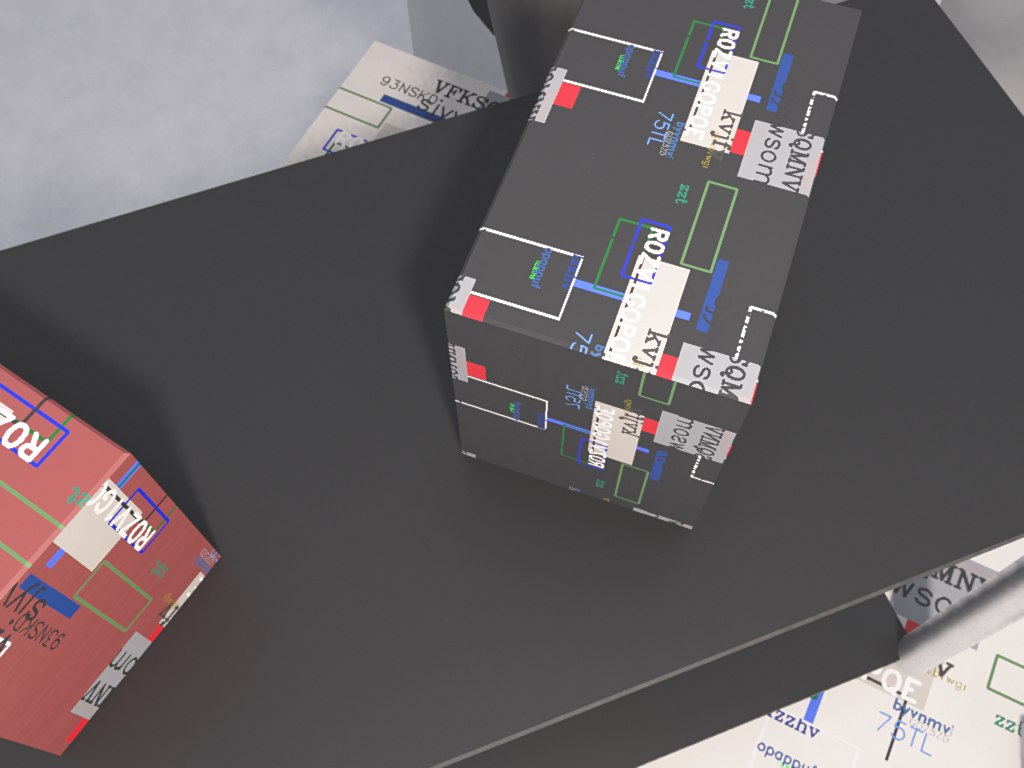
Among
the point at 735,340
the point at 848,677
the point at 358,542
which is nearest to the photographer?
the point at 735,340

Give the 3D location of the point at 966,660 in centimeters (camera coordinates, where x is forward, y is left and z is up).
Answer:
(55.6, -24.4, -14.8)

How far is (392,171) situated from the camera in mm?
335

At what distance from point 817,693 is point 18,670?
43.0 cm

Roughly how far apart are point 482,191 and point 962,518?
17.2cm

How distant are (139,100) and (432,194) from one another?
173.2cm

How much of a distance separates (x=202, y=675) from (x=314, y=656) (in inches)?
1.13

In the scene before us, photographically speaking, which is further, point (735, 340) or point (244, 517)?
point (244, 517)

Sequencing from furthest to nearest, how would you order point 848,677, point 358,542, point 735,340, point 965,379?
point 848,677
point 965,379
point 358,542
point 735,340

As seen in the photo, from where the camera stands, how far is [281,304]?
1.028ft

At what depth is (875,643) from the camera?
55.2cm

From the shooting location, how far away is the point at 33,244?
0.324 meters

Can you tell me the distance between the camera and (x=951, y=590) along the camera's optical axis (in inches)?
22.56

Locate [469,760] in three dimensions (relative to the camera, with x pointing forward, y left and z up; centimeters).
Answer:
(52.7, 2.2, -19.1)

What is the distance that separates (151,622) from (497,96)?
1.786ft

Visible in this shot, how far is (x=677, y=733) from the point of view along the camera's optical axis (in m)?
0.532

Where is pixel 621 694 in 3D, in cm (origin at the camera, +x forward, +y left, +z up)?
(26.7, -2.8, -8.0)

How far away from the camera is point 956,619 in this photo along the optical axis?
47.7 cm

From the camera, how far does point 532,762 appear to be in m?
0.527

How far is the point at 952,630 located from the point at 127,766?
0.378 metres

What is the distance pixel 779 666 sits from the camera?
1.795ft

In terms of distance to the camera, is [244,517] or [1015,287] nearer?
[244,517]
